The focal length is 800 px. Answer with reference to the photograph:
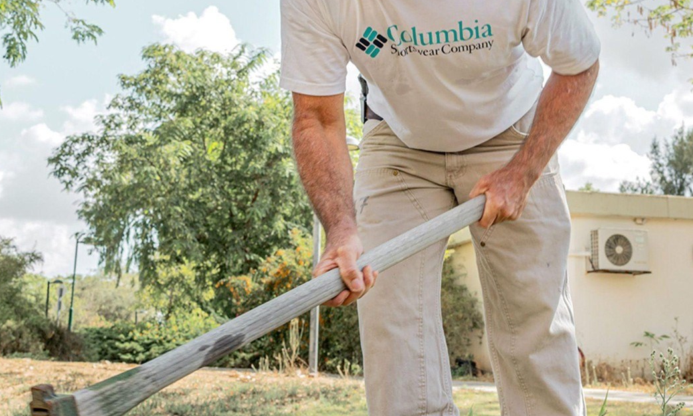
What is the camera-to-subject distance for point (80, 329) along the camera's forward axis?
15.5m

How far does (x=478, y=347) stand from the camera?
1256cm

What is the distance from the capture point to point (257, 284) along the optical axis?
1403 centimetres

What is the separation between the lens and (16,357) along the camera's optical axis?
10869 mm

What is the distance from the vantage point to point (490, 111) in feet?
8.27

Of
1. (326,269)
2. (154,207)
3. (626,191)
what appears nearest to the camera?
(326,269)

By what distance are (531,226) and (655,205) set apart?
9659mm

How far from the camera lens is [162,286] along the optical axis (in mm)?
18666

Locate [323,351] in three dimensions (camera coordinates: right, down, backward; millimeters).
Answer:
(-356, 2260, -12571)

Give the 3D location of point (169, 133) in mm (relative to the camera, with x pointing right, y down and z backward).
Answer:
(-4091, -1709, -18346)

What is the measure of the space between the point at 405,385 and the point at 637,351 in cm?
959

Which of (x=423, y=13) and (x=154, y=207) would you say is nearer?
(x=423, y=13)

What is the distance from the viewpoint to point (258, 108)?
19.7 m

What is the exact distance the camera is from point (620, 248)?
1113cm

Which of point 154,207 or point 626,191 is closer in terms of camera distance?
point 154,207

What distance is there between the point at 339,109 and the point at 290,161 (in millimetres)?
16978

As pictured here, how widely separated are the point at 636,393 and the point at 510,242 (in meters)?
6.39

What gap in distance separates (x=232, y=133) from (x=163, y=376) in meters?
18.2

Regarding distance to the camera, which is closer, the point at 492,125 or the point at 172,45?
the point at 492,125

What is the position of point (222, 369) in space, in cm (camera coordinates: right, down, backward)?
(-175, 229, -1131)

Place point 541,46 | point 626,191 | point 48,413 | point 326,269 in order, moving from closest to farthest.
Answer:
point 48,413 → point 326,269 → point 541,46 → point 626,191

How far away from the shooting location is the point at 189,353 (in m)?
1.56

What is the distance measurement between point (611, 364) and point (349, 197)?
974cm
